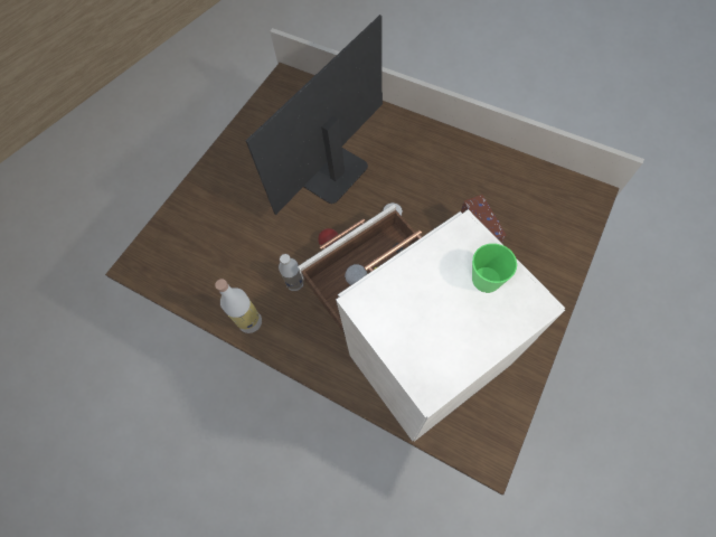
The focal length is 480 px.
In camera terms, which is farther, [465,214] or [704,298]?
[704,298]

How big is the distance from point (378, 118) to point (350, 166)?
0.843 ft

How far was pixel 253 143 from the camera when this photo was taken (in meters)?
1.26

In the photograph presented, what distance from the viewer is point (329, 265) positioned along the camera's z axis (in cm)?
147.6

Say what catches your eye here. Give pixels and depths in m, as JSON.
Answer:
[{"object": "cup", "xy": [492, 266], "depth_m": 1.042}, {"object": "bottle", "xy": [238, 308], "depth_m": 1.336}, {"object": "monitor", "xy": [321, 125], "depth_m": 1.490}]

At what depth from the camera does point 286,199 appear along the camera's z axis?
1.57m

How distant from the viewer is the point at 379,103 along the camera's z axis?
67.95 inches

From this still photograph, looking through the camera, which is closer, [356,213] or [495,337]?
[495,337]

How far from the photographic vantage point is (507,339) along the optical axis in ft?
3.23

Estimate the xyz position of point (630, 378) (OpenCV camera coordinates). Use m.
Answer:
(1.258, 0.509, 2.200)

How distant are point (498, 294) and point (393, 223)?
0.57 metres

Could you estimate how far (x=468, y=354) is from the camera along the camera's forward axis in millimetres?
974

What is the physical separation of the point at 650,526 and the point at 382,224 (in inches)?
66.96

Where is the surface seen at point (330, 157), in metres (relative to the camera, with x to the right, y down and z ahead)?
(-0.092, -0.373, 1.605)

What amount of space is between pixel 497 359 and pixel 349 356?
58.8 cm

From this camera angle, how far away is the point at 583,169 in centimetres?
167.9

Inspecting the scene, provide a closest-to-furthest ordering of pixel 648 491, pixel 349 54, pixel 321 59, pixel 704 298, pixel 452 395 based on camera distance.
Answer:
1. pixel 452 395
2. pixel 349 54
3. pixel 321 59
4. pixel 648 491
5. pixel 704 298

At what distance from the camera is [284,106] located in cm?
128.6
